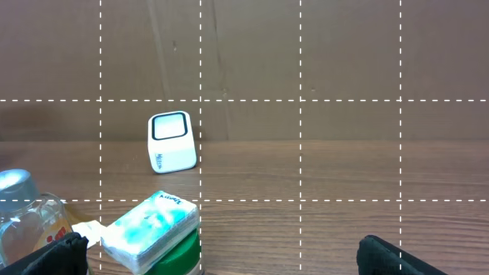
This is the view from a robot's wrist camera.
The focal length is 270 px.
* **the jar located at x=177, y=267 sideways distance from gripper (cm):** 4.5 to the left
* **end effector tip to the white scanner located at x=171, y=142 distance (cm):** 44.7
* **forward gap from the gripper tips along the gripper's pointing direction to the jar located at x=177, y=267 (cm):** 9.6
